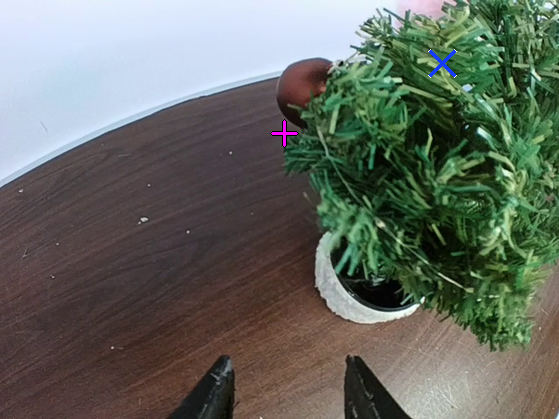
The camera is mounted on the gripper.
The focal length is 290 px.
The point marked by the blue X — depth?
0.096 m.
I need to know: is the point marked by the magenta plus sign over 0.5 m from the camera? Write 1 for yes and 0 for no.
0
